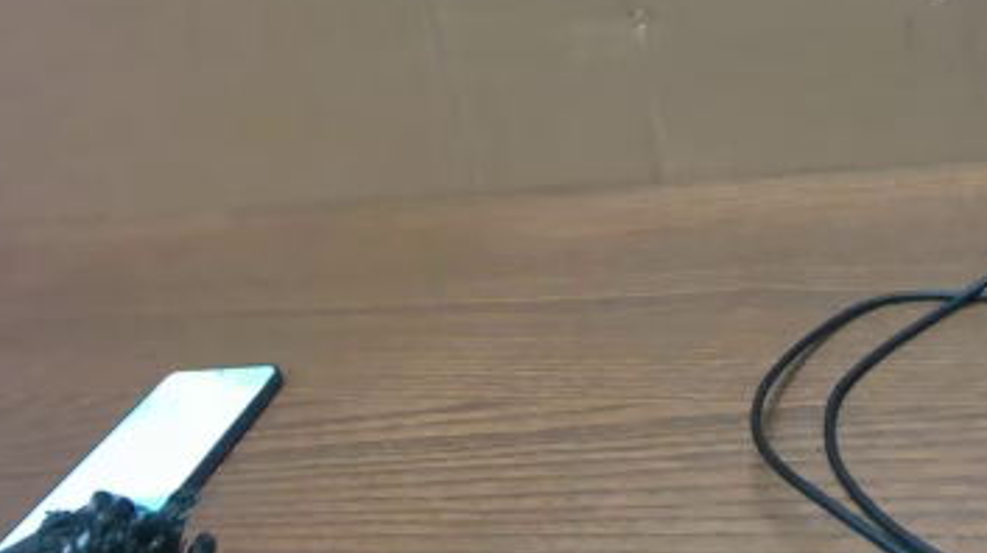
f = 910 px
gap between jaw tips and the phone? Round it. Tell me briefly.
roughly 42 cm

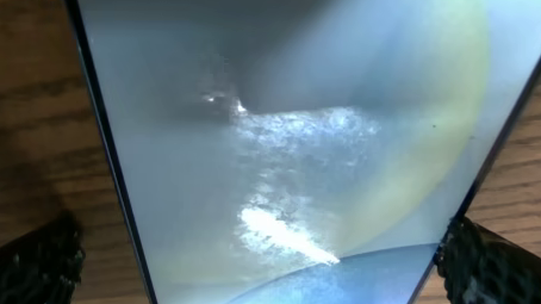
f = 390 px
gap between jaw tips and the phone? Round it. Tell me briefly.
roughly 6 cm

